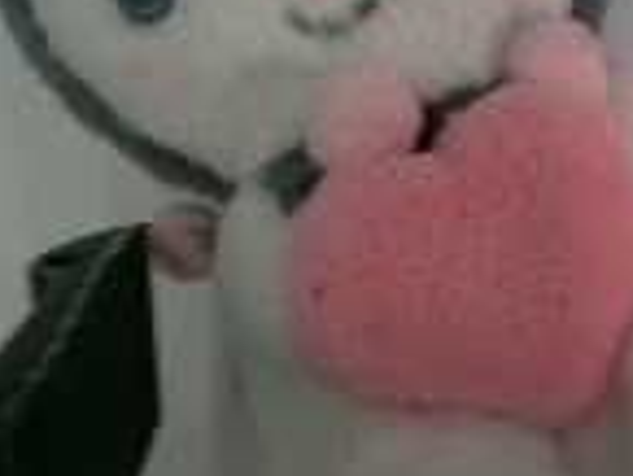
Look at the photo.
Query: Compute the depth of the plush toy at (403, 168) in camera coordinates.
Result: It's 2.9 in away.
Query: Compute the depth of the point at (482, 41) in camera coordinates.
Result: It's 3.1 in away.
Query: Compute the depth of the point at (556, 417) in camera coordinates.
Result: It's 2.8 in away.
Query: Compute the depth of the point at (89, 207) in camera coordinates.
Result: It's 5.0 in away.
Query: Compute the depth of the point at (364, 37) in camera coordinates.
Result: It's 3.0 in away.
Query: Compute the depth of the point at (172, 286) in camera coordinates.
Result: It's 5.0 in away.
